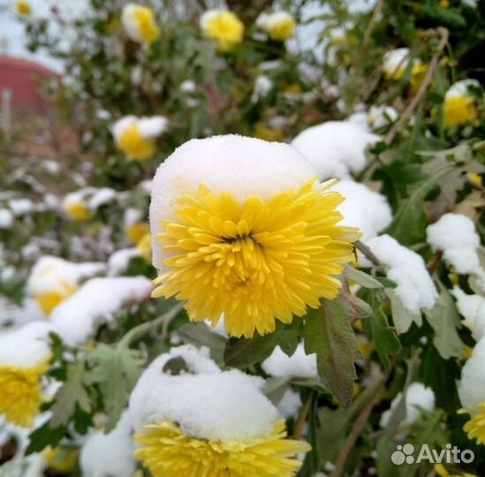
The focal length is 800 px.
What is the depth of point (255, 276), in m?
0.21
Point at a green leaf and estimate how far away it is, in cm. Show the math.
Position in the image: (333, 346)
Opposite edges: (323, 301), (345, 405)
Size in pixels = √((345 − 323)² + (405 − 301)²) = 106 px
Real size ≈ 3.0 cm
Depth = focal length × real size / size in pixels = 800 × 3.0 / 106 = 22.6 cm
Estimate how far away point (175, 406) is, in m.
0.26
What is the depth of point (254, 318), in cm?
22.0
